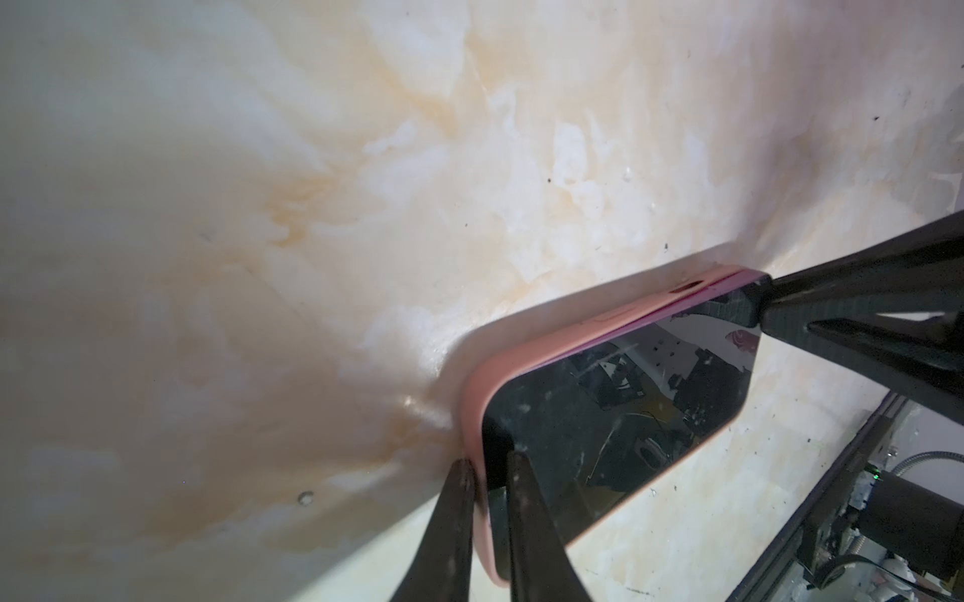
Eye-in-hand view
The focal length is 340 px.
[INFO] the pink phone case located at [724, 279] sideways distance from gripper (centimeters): 9.9 right
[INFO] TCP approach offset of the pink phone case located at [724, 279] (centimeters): 6.2
